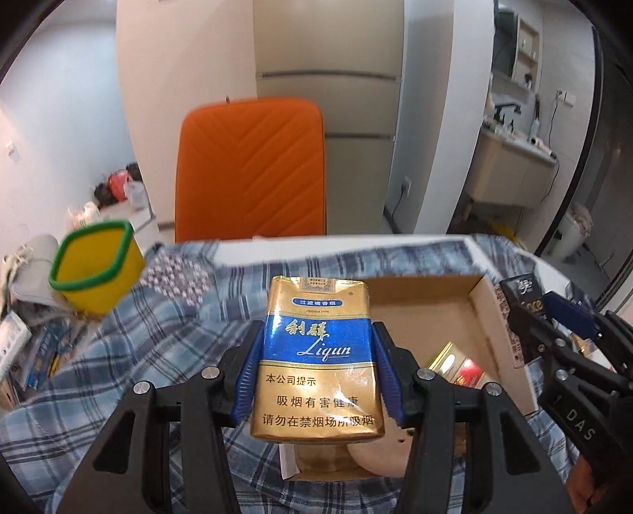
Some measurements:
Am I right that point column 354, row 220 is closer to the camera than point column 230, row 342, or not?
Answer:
No.
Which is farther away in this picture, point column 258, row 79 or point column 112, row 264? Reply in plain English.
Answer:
That would be point column 258, row 79.
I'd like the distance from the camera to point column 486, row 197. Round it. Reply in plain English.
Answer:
Roughly 1.12 m.
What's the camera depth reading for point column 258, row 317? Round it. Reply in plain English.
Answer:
Roughly 0.25 m from the viewpoint.
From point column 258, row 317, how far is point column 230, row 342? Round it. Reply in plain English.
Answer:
Roughly 0.04 m in a straight line.
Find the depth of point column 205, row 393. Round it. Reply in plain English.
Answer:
Looks like 0.06 m.
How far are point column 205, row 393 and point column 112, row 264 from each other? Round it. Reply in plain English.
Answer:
Estimated: 0.23 m.
